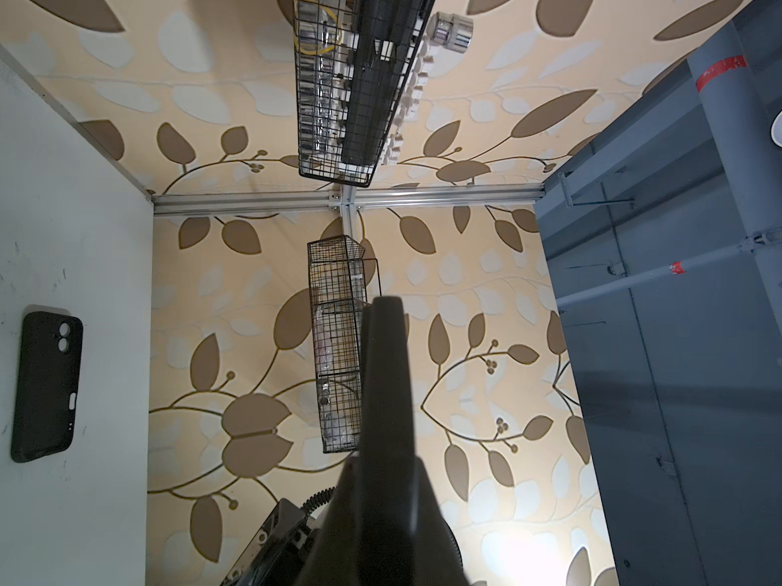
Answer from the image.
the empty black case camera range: 38.5 centimeters
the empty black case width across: 7.1 centimeters
